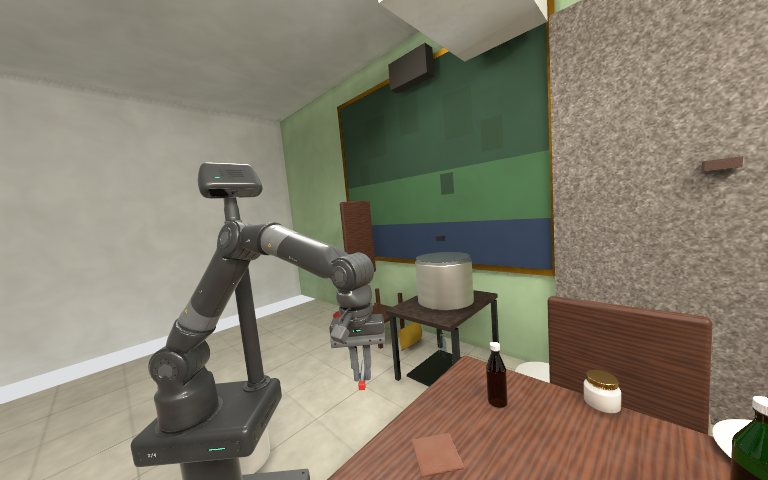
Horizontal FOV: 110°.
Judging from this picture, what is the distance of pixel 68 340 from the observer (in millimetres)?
3019

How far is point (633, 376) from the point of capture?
0.959 m

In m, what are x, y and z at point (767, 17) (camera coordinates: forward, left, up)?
(1.274, -1.793, 1.040)

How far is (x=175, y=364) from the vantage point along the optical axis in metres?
0.766

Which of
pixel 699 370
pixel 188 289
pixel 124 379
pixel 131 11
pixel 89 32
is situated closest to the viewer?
pixel 699 370

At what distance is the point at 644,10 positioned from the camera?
1539mm

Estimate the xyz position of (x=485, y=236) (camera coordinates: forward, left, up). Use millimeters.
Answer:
(2433, -906, 31)

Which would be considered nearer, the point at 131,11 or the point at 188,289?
the point at 131,11

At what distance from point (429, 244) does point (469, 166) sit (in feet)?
2.859

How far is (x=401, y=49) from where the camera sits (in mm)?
2798

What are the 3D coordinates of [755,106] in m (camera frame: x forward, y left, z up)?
(1.330, -1.813, 0.651)

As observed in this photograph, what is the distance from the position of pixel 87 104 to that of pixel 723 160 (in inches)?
215.68

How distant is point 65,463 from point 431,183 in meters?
3.332

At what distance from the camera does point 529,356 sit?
2.330 m

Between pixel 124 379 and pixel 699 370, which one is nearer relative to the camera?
pixel 699 370

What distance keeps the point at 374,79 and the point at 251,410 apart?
3.280 meters

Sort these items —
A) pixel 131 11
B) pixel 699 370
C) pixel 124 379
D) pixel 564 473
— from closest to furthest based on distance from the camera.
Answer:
pixel 564 473, pixel 699 370, pixel 131 11, pixel 124 379

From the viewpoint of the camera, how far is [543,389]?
93.1 centimetres

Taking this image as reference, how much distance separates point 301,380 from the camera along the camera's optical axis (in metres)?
2.365

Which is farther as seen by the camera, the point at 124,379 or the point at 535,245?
the point at 124,379

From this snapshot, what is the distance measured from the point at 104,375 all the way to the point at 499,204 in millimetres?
4173

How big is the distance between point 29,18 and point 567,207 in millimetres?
4243

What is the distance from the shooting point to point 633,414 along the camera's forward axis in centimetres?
79.4
